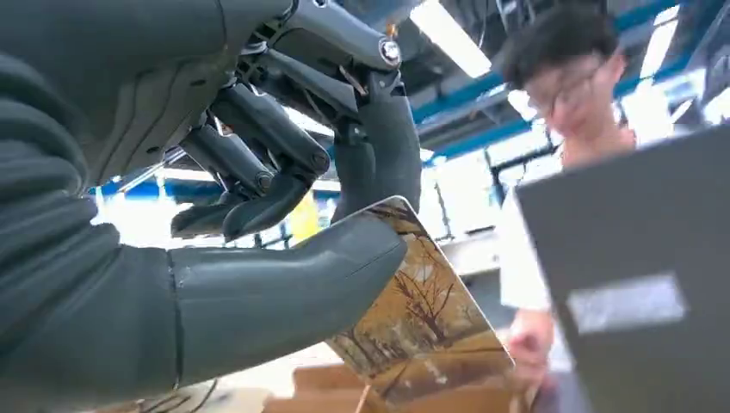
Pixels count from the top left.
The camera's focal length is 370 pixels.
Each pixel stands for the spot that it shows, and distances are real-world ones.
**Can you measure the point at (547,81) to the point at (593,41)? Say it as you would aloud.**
one hundred four millimetres

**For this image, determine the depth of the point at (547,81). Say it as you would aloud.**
seven hundred sixty-nine millimetres

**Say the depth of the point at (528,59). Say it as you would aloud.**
seven hundred seventy-four millimetres

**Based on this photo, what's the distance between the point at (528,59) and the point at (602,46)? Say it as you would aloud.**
one hundred thirty-seven millimetres

